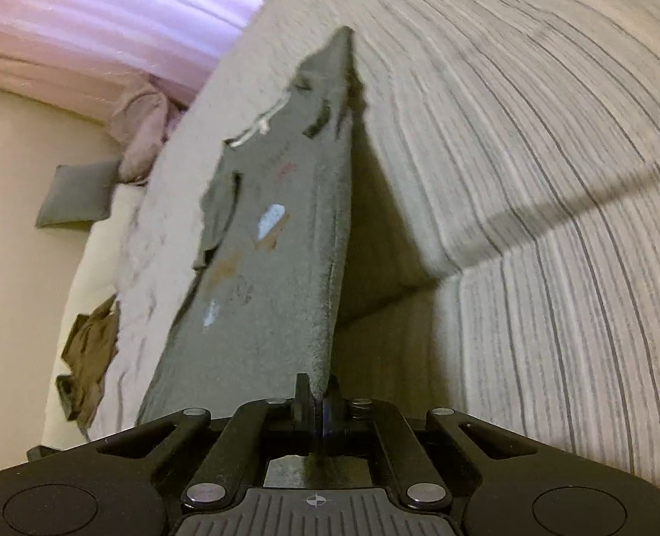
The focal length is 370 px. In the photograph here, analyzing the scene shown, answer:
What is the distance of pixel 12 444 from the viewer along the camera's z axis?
95.9 centimetres

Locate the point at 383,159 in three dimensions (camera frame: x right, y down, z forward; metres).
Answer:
(0.040, -0.081, 0.267)

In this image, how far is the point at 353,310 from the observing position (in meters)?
0.249

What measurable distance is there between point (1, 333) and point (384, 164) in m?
1.754

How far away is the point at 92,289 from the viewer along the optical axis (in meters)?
1.382

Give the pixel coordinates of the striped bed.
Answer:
[567, 197]

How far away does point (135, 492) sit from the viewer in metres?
0.050

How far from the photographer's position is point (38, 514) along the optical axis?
3.7 cm

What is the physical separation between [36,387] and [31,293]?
1.476ft

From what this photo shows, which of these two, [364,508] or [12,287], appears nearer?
[364,508]

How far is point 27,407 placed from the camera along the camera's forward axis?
1.083 metres

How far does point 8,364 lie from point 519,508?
5.870 feet

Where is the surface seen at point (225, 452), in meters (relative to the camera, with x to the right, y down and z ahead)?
(-0.021, 0.037, 0.066)

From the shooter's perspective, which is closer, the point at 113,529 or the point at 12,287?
the point at 113,529

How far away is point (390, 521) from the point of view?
0.050 meters

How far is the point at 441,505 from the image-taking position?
0.053m
